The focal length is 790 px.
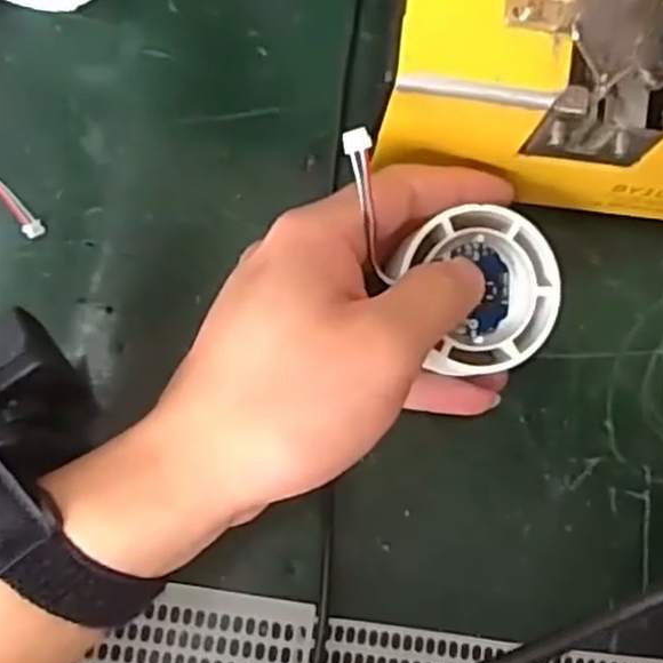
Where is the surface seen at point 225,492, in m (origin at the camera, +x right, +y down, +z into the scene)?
(-0.028, 0.043, 0.203)

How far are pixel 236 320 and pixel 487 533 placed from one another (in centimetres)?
13.0

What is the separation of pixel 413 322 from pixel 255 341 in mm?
43

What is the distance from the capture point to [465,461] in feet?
0.936

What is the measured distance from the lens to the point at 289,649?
264 mm

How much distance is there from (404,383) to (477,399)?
0.071 metres

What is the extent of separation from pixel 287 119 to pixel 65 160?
0.084 meters

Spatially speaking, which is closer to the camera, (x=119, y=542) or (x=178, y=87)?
(x=119, y=542)

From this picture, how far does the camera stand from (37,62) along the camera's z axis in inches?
12.06

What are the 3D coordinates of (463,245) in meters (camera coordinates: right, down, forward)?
(0.042, -0.027, 0.264)

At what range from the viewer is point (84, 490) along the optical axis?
0.669ft

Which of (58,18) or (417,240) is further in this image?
(58,18)

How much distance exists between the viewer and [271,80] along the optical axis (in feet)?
1.028

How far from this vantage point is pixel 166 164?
0.297 meters

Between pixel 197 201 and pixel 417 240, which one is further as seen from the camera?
pixel 197 201

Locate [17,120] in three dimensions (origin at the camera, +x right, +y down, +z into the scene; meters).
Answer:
(-0.117, -0.077, 0.300)

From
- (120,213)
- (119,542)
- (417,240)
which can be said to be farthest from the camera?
(120,213)

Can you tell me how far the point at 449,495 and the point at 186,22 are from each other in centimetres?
20.1

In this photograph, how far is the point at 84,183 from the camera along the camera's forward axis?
0.292 meters

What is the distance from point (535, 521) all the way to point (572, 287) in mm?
89

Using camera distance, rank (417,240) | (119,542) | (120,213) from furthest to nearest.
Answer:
(120,213) > (417,240) > (119,542)

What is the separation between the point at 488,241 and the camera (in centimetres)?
26.5

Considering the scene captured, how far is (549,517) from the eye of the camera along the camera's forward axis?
0.932 feet
